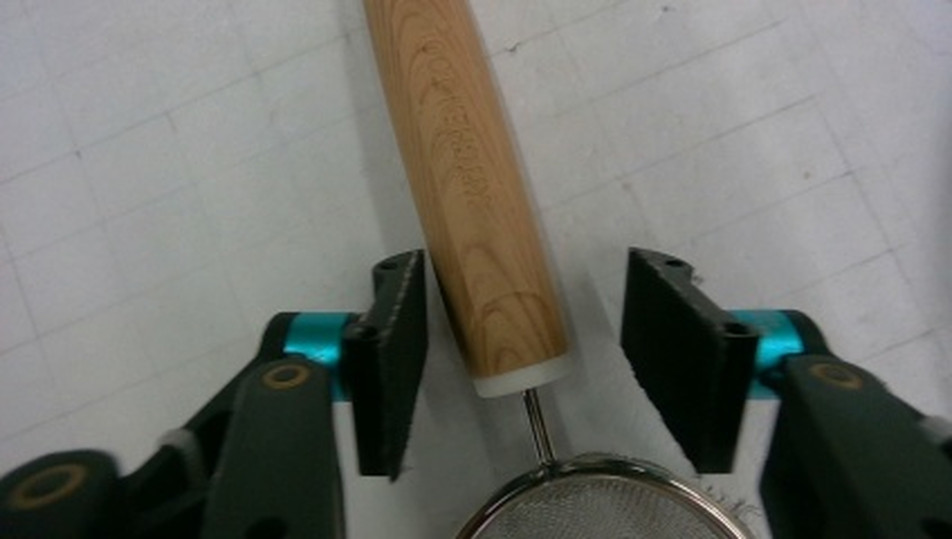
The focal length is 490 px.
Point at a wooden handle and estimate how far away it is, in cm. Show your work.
Position in the image: (474, 209)
Opposite edges: (415, 203), (519, 173)
Size in pixels = sqrt((519 - 415)**2 + (203 - 173)**2) = 108 px
True size ~ 2.2 cm
Depth = focal length * true size / size in pixels = 490 * 2.2 / 108 = 10.0 cm
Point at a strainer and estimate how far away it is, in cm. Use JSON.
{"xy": [600, 495], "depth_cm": 8.7}
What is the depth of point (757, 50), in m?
0.111
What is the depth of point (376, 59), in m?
0.106
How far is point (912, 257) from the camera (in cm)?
10.6
